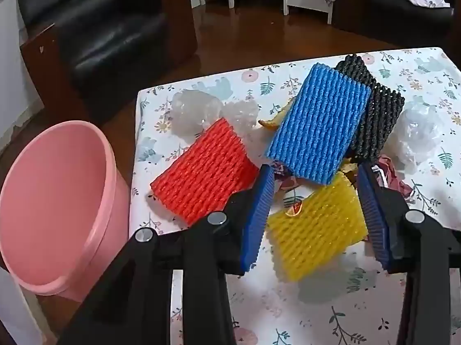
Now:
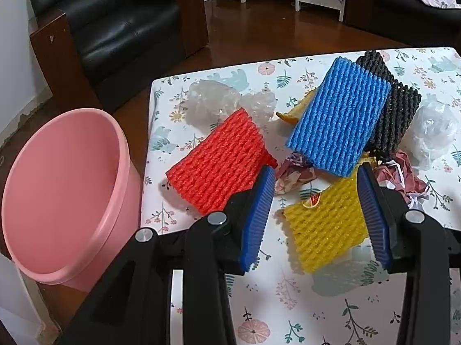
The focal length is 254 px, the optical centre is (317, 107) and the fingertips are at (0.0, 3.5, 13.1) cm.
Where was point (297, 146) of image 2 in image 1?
[275, 155]
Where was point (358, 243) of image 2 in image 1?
[342, 250]
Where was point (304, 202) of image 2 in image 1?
[287, 210]
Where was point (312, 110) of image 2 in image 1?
[290, 119]
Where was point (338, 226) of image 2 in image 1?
[320, 234]
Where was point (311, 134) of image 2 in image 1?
[289, 143]
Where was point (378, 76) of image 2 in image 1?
[357, 81]
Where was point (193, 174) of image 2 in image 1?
[177, 185]
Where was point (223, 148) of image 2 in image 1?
[205, 159]
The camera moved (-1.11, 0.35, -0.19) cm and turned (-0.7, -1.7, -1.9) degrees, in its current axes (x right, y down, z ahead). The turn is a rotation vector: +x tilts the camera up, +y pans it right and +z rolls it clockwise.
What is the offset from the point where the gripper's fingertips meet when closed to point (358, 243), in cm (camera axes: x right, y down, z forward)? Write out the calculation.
Same point in image 1: (342, 250)
Lens distortion: too large to triangulate
Depth ~ 16.0 cm
Right of the camera ~ 2.9 cm
Down from the camera ~ 9.7 cm
Offset = (right, down, depth) - fingertips = (2.9, 9.7, 16.0) - (0.0, 3.5, 13.1) = (2.9, 6.2, 2.9) cm
Would the fingertips close on that exact spot? no
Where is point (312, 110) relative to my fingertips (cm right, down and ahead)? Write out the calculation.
Same point in image 1: (290, 119)
Lens distortion: small
Without the rotation = (290, 119) rotated by (0.7, 1.7, 1.9) degrees = (297, 115)
Shift in x = 297 - 312 = -15 px
Pixels from centre = 297 - 317 = -20 px
Depth = (focal length * move right - pixels from centre * move ahead) / shift = (254 * (-1.11) - (-20) * (-0.19)) / (-15) = (-281.94 - 3.8) / (-15) = -285.74 / (-15) = 19.0 cm
Right of the camera = (x - centre x) * depth / focal length = (312 - 317) * 19.0 / 254 = -0.4 cm
Down from the camera = (y - centre y) * depth / focal length = (110 - 107) * 19.0 / 254 = 0.2 cm
Offset = (right, down, depth) - fingertips = (-0.4, 0.2, 19.0) - (0.0, 3.5, 13.1) = (-0.4, -3.3, 5.9) cm
Would the fingertips close on that exact spot? no
